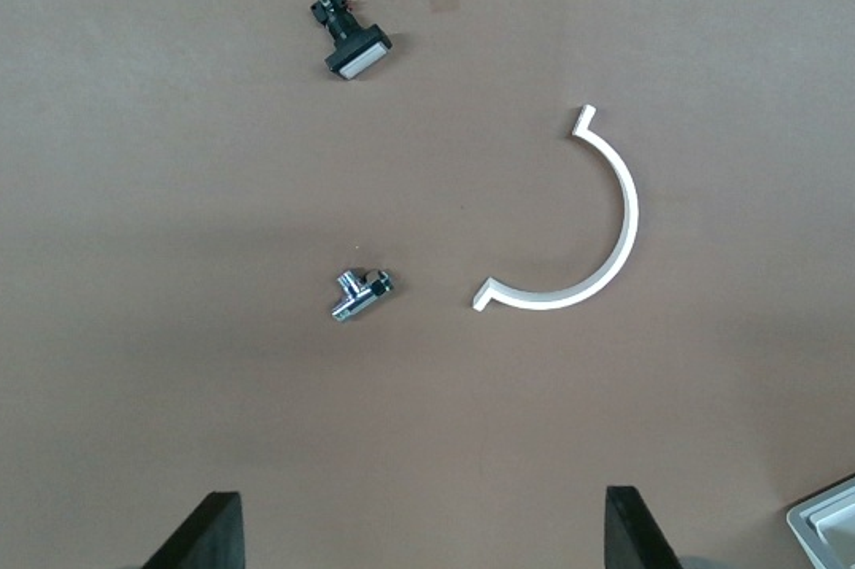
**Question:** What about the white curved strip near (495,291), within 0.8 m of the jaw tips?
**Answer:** yes

